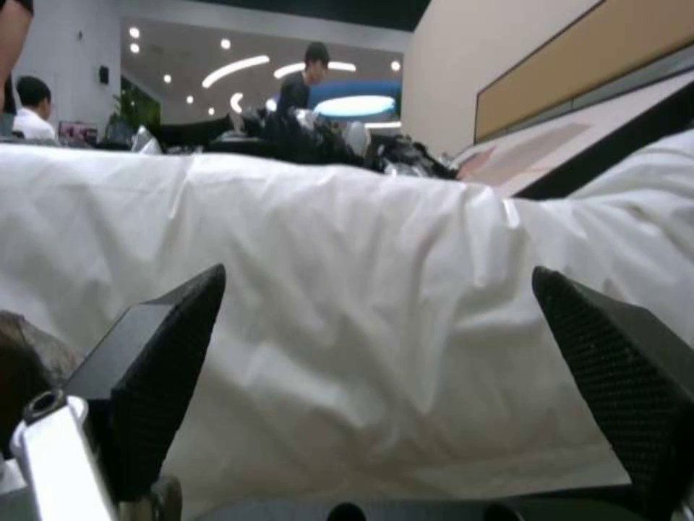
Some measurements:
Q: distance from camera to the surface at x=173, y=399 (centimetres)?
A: 9.0 cm
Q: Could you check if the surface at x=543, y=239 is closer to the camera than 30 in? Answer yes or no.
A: yes
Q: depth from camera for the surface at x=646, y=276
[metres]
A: 0.359 m
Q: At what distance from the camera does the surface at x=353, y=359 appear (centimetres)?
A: 32.6 cm
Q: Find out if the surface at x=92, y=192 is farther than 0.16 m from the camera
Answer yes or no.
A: yes
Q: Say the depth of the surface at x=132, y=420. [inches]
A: 2.9 in
